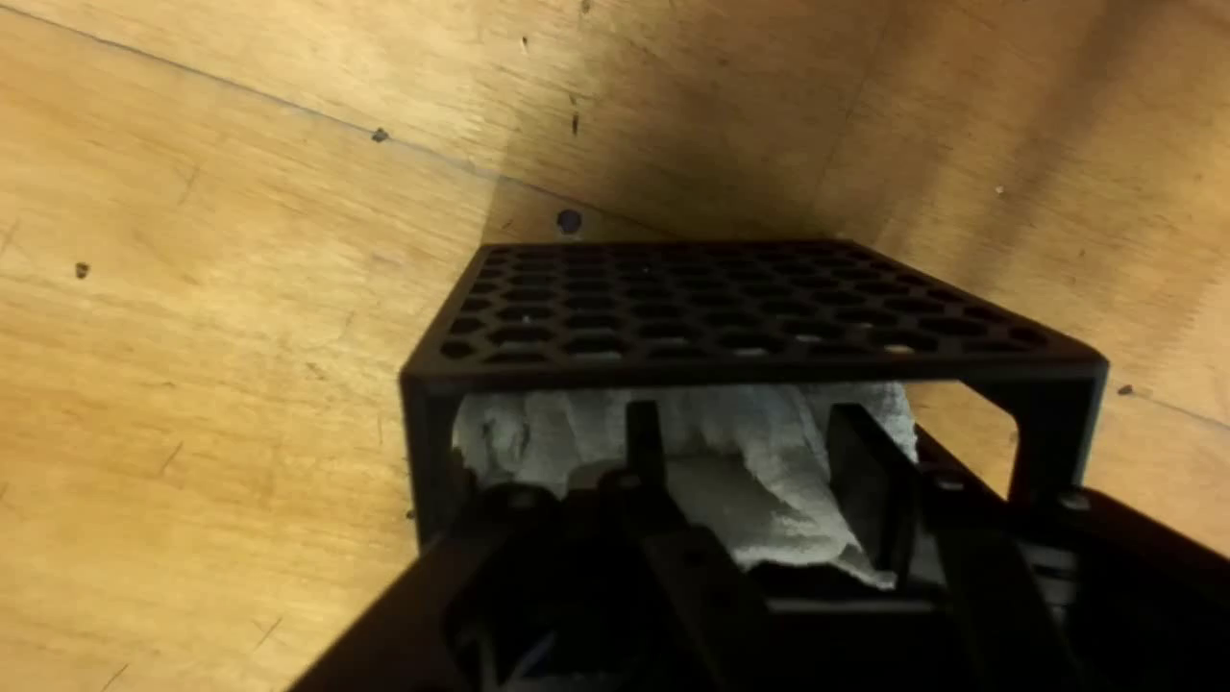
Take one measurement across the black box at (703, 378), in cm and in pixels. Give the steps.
Actual size ≈ 13.0 cm
Edges: (401, 397), (1102, 354)
Size in pixels = √((1102 - 401)² + (397 - 354)²) = 702 px
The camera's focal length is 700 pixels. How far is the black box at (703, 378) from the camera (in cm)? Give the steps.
Depth = focal length · actual size / size in pixels = 700 · 13.0 / 702 = 13.0 cm
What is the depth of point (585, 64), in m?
0.233
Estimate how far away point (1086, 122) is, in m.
0.251
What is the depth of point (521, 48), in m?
0.230
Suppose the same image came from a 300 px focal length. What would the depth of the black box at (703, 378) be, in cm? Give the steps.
Depth = focal length · actual size / size in pixels = 300 · 13.0 / 702 = 5.6 cm
